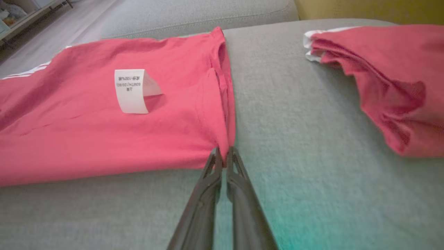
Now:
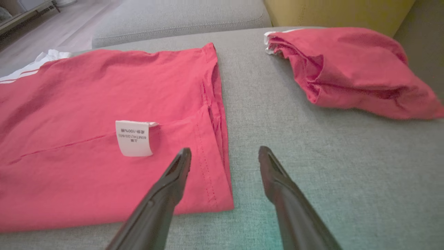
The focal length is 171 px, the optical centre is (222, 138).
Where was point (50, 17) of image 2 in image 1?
[63, 13]
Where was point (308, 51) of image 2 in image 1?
[387, 69]
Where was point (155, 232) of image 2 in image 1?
on the gripper
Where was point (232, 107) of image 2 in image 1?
[268, 147]
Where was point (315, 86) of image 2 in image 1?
[399, 125]
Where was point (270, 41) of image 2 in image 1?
[315, 45]
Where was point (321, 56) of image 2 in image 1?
[420, 84]
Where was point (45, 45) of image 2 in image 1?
[58, 42]
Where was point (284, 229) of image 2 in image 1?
on the gripper
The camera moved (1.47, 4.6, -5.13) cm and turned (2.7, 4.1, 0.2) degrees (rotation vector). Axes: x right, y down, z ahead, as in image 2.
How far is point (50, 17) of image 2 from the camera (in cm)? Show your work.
In image 1: (63, 13)
Lens distortion: too large to triangulate
Depth by eye ≈ 195.9 cm
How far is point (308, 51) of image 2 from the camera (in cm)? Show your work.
In image 1: (387, 69)
Lens distortion: too large to triangulate
Depth by eye ≈ 16.3 cm
